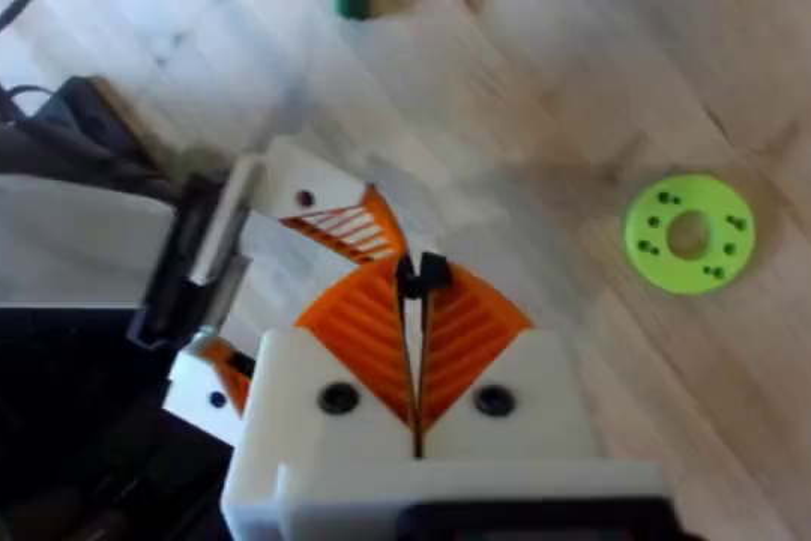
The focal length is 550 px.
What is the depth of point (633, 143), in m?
0.42
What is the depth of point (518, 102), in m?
0.43
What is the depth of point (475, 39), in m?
0.43
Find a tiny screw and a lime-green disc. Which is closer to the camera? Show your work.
Tiny screw: pixel (340, 397), depth ~ 14.3 cm
Lime-green disc: pixel (684, 194), depth ~ 40.6 cm
Depths: 14.3 < 40.6
Answer: tiny screw
